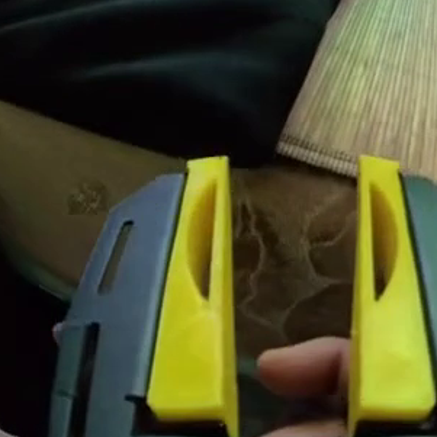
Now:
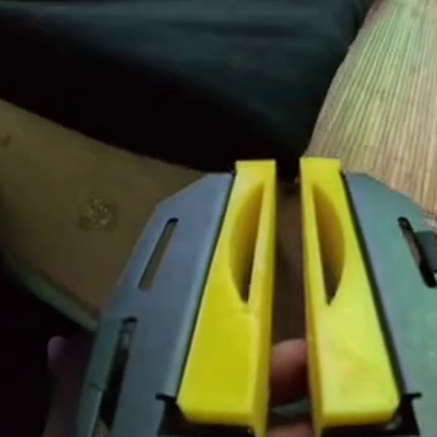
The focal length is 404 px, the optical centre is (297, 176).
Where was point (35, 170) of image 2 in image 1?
[24, 160]
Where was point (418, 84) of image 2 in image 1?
[403, 49]
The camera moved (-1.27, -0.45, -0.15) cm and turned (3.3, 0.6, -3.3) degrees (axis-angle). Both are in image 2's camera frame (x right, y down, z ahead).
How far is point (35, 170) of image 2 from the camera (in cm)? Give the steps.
Same point in image 1: (24, 160)
Lens distortion: too large to triangulate
Depth ≈ 26.6 cm
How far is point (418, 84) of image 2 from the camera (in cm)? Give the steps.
Same point in image 1: (403, 49)
Lens distortion: too large to triangulate
Depth ≈ 34.3 cm
